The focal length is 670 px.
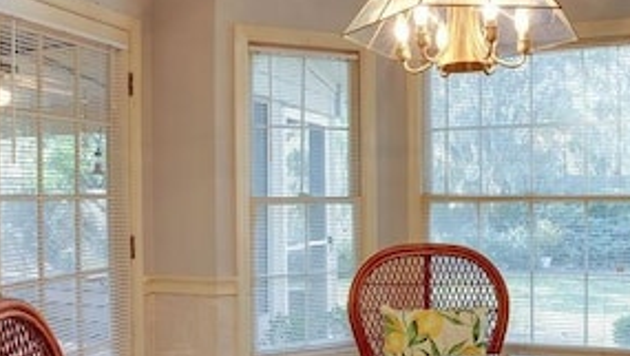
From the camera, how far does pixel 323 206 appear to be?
135 inches

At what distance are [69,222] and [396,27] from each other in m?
1.72

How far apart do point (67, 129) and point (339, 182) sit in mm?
1296

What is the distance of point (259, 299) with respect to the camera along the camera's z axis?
3304 mm

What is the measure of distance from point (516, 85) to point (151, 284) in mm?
2037

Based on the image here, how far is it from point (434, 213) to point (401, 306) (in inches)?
37.5

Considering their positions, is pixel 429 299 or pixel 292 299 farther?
pixel 292 299

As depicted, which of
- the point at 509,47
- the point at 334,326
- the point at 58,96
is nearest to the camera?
the point at 509,47

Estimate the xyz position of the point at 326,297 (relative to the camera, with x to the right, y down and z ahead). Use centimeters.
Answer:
(6, 62, 342)

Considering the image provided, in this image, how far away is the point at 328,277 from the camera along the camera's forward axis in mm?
3424

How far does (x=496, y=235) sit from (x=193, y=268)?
1.49 m

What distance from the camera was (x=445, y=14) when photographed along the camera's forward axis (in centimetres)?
184

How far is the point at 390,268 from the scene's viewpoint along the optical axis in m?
2.54

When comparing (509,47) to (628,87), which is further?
(628,87)

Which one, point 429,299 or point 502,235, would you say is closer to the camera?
point 429,299

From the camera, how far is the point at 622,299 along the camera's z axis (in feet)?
10.0

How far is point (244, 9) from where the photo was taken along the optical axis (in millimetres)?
3299

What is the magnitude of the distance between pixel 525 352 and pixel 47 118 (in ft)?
7.97

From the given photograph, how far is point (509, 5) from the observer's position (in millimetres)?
1775

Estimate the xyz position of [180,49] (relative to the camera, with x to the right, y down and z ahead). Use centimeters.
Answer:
(-64, -61, 331)

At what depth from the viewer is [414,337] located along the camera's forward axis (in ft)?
7.78

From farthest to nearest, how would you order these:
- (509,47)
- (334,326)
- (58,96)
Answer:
(334,326)
(58,96)
(509,47)

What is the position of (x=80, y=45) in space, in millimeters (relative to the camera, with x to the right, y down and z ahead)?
(-999, -566, 2997)
